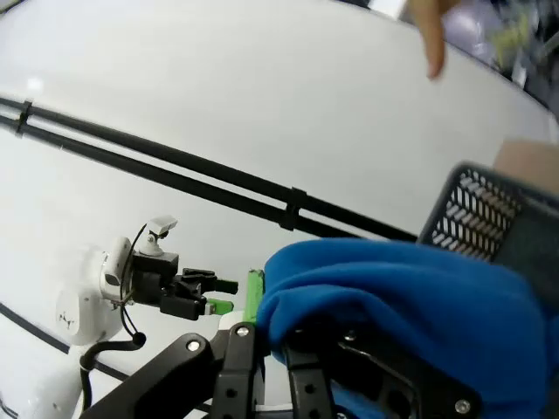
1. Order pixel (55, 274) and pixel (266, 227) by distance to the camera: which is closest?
Pixel (266, 227)
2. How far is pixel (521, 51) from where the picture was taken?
1140 mm
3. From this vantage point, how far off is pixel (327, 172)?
779 mm
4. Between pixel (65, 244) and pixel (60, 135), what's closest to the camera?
Pixel (60, 135)
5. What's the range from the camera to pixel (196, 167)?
452 mm
